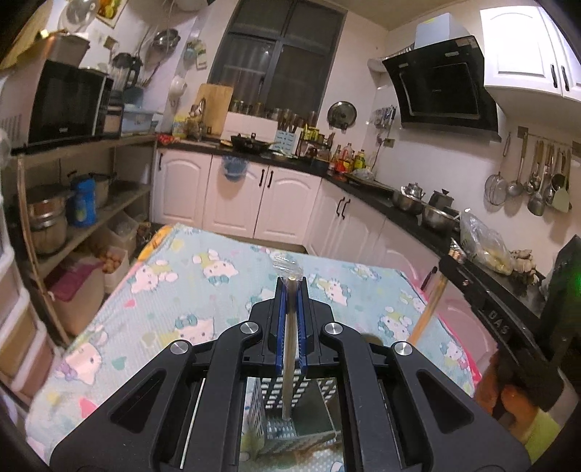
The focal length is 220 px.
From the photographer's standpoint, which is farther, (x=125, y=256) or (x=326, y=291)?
(x=125, y=256)

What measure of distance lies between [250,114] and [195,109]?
2.013 feet

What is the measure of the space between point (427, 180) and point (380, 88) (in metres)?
1.316

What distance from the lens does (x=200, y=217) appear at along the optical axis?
1.614m

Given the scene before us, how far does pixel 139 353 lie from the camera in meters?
0.235

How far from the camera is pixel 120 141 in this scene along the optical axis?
0.796 metres

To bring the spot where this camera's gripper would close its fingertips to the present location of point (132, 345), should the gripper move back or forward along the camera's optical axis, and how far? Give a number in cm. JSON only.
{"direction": "forward", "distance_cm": 11.0}

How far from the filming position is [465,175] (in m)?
0.996

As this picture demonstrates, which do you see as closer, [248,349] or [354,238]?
[248,349]

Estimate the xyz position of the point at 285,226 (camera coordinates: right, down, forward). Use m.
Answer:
(-0.031, -0.039, 1.786)

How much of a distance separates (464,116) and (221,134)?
1942mm

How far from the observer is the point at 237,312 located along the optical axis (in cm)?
39.0

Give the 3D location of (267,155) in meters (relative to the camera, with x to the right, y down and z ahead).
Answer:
(-0.167, -0.571, 1.628)

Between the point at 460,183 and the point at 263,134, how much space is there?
5.580 feet

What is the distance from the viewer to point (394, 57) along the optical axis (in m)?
1.107

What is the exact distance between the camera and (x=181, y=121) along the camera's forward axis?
1649 mm

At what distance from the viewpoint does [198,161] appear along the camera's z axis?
1.435 metres

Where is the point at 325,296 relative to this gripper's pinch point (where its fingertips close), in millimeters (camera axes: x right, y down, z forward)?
(83, 118, 373)

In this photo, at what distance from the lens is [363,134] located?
2.099m

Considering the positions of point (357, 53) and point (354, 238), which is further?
point (357, 53)

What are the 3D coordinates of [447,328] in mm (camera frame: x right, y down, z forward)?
(422, 260, 445)

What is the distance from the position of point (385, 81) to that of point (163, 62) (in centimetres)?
214.1

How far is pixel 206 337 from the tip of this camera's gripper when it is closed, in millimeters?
265

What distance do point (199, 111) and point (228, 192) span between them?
710 millimetres

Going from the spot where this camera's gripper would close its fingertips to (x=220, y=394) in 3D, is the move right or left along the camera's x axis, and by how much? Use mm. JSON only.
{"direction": "left", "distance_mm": 20}

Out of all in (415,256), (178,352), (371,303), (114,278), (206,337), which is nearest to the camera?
(178,352)

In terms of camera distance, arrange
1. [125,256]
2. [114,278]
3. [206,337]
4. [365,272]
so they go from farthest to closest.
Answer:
[125,256] → [114,278] → [365,272] → [206,337]
